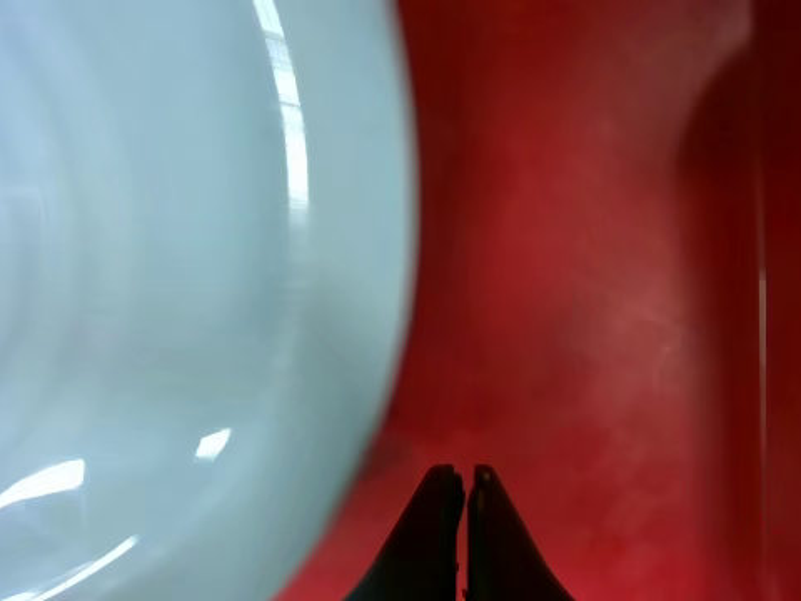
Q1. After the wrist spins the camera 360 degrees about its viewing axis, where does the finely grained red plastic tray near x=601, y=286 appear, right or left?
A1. Right.

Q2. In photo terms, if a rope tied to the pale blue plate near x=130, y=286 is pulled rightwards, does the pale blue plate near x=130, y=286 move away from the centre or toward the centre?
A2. Toward the centre.

